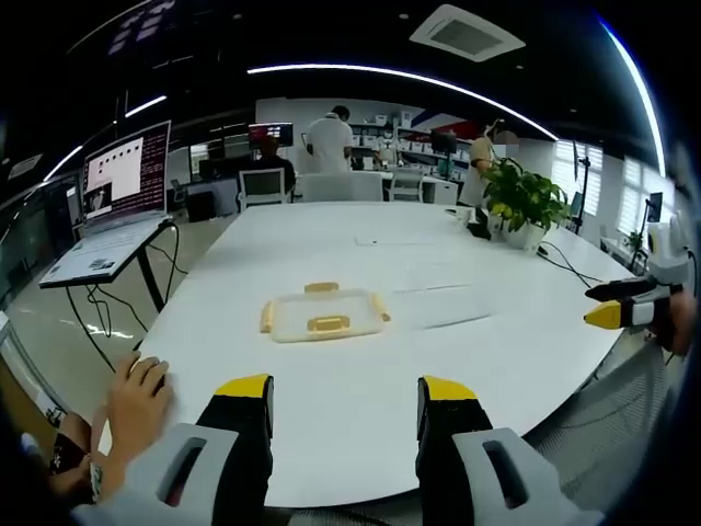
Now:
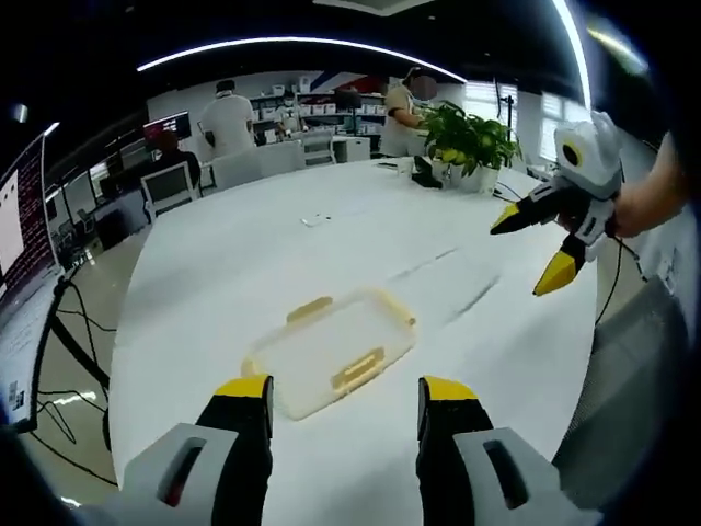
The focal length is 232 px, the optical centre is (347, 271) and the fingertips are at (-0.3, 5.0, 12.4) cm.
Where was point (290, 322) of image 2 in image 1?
[306, 292]
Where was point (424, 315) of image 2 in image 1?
[401, 318]
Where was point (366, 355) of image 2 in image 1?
[334, 316]
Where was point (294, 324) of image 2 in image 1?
[308, 295]
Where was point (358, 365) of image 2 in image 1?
[327, 320]
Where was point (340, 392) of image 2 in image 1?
[312, 335]
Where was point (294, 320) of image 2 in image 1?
[309, 291]
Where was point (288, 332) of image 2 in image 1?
[303, 298]
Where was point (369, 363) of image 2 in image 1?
[336, 323]
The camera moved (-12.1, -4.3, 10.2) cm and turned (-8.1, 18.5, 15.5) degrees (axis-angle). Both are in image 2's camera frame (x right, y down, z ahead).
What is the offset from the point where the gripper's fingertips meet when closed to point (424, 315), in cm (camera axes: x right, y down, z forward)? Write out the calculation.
Same point in image 1: (401, 318)
Lens distortion: small
Corrected for the turn = (401, 318) rotated by (8.1, -18.5, -15.5) degrees = (331, 278)
Shift in x = 331 - 424 = -93 px
Pixels from centre = 331 - 347 = -16 px
Depth = (focal length * move right - pixels from centre * move ahead) / shift = (232 * (-12.1) - (-16) * 10.2) / (-93) = (-2807.2 - (-163.2)) / (-93) = -2644 / (-93) = 28.4 cm
Right of the camera ≈ 10.0 cm
Down from the camera ≈ 5.6 cm
From the fingertips = (right, down, depth) - fingertips = (10.0, 5.6, 28.4) - (-0.3, 5.0, 12.4) = (10.3, 0.6, 16.0) cm
Between the fingers? no
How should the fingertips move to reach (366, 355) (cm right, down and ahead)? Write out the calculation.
Same point in image 1: (334, 316)
Lens distortion: small
Corrected for the turn = (334, 316) rotated by (8.1, -18.5, -15.5) degrees = (266, 297)
Shift in x = 266 - 366 = -100 px
Pixels from centre = 266 - 347 = -81 px
Depth = (focal length * move right - pixels from centre * move ahead) / shift = (232 * (-12.1) - (-81) * 10.2) / (-100) = (-2807.2 - (-826.2)) / (-100) = -1981 / (-100) = 19.8 cm
Right of the camera ≈ 1.7 cm
Down from the camera ≈ 7.5 cm
From the fingertips = (right, down, depth) - fingertips = (1.7, 7.5, 19.8) - (-0.3, 5.0, 12.4) = (2.0, 2.5, 7.4) cm
Between the fingers? no
